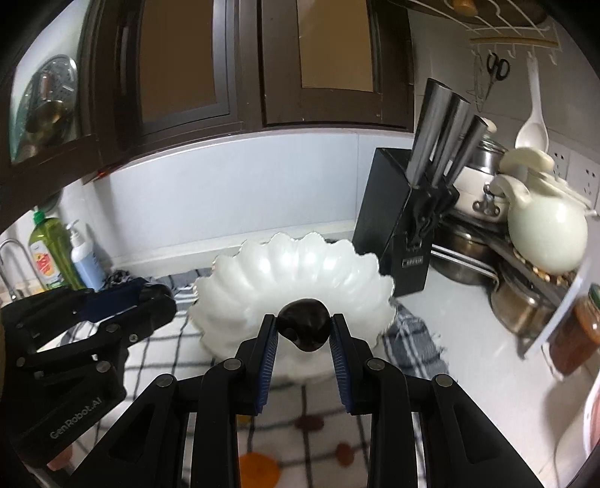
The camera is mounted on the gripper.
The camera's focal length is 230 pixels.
Q: Which one is farther, camera-wise: point (167, 357) or point (136, 113)?
A: point (136, 113)
Q: is point (267, 259) further away than 40 inches from cam
A: No.
Q: Estimate depth: point (213, 73). [inches]
A: 14.9
Q: Estimate the distance from the camera to point (457, 96). [inches]
A: 6.4
Q: depth of point (307, 281)
[inches]
A: 16.0
Q: How far off is point (186, 106) from whoever took this picture, in inches?
A: 16.2
